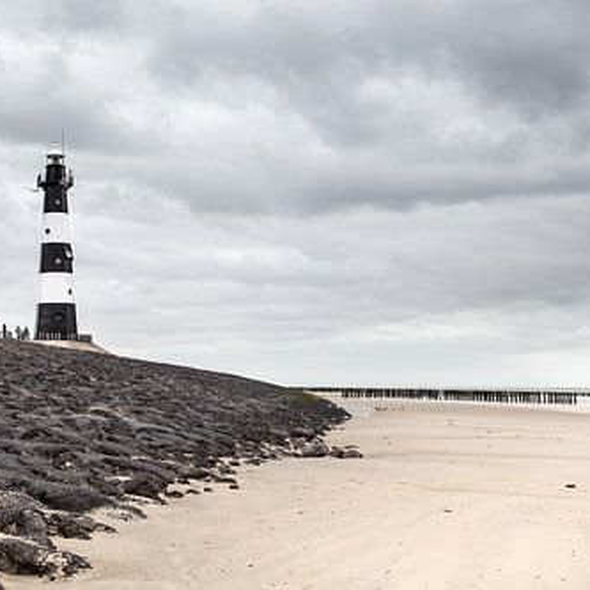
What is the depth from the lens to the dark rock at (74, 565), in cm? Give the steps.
Edge pixels: (63, 565), (91, 565)
Real size across the view ≈ 29.5 cm
Apparent size = 91 - 63 = 28 px
Focal length ≈ 880 px
Depth = focal length × real size / apparent size = 880 × 29.5 / 28 = 927.1 cm
